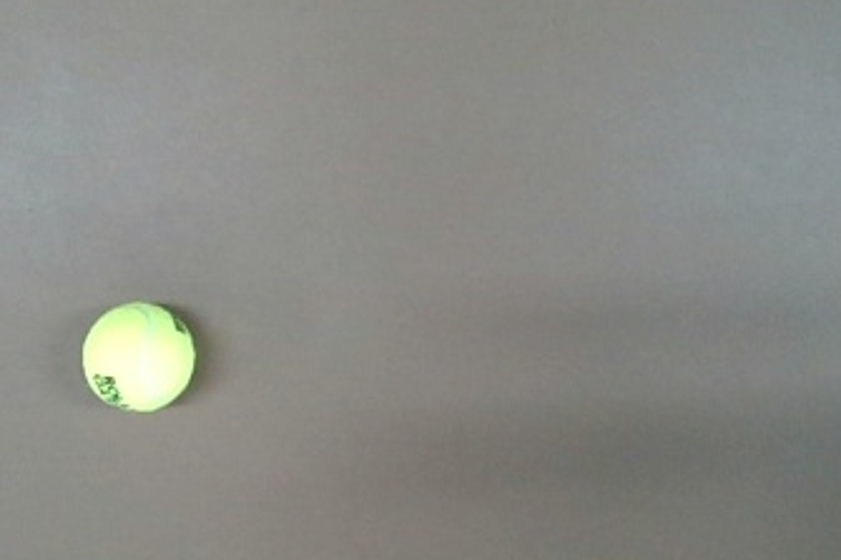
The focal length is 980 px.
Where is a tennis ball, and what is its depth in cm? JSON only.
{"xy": [136, 345], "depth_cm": 58.3}
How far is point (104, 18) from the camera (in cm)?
62.1
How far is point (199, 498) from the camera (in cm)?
65.1
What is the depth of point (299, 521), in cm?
65.2
